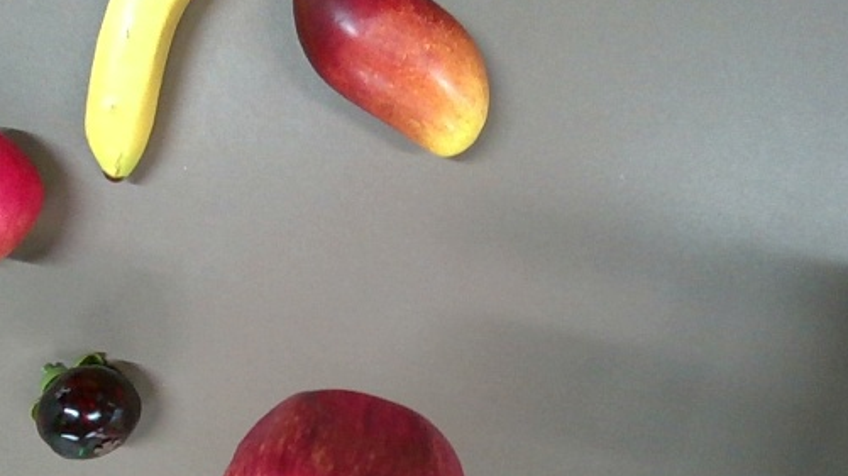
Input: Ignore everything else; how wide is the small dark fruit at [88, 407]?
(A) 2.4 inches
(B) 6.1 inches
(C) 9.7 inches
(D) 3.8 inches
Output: (A)
